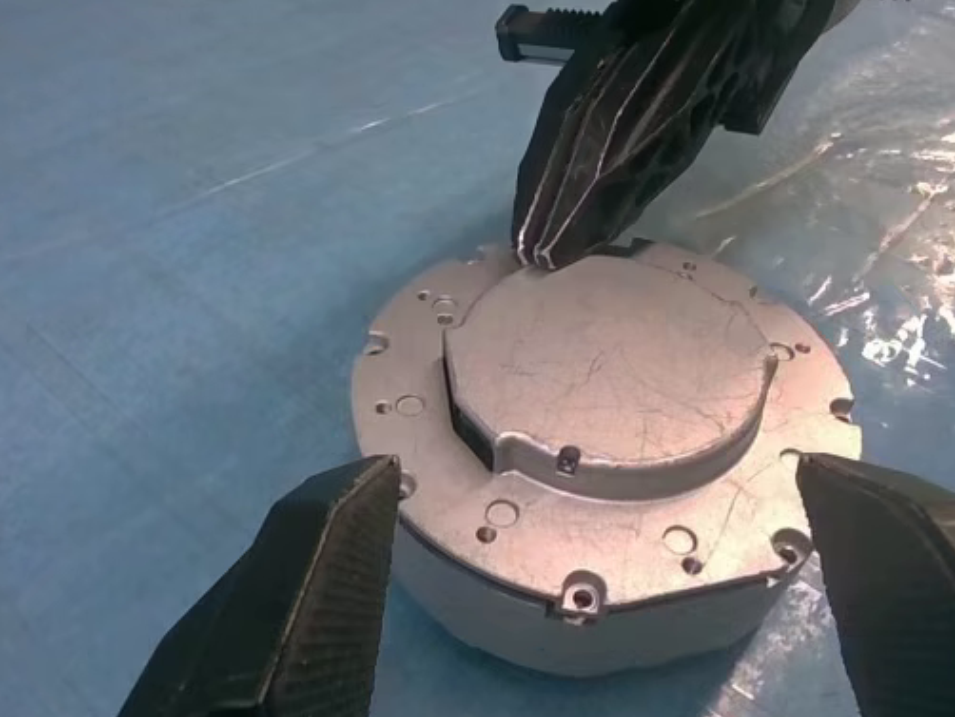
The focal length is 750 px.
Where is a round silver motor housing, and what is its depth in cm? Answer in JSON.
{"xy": [596, 421], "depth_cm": 12.0}
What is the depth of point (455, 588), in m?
0.117
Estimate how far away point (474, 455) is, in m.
0.124
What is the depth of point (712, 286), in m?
0.156
